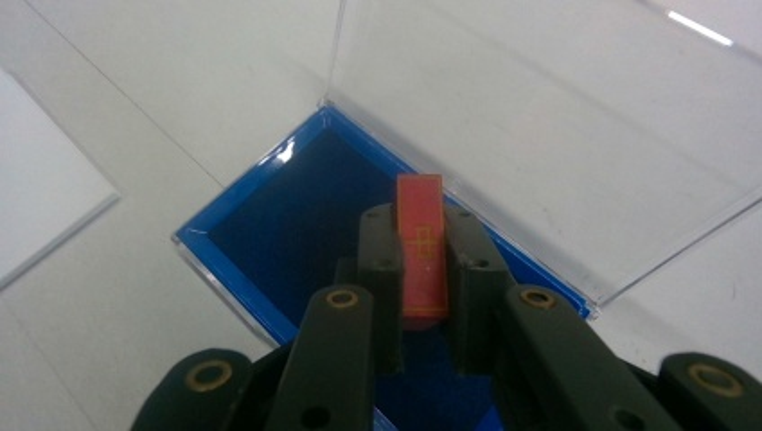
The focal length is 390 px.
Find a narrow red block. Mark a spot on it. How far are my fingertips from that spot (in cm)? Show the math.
Where the fingertips would meet: at (411, 237), depth ≈ 11.2 cm
Narrow red block: at (419, 187), depth ≈ 9.6 cm
Ahead = object depth − fingertip depth = 9.6 − 11.2 = -1.6 cm
Right of the fingertips ≈ 0.1 cm
Down from the fingertips ≈ -1.3 cm
Straight-line distance = √(ahead² + right² + down²) = √((-1.6)² + 0.1² + (-1.3)²) = 2.1 cm
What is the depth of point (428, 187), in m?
0.096
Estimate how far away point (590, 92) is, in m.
0.194
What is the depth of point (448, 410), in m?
0.125
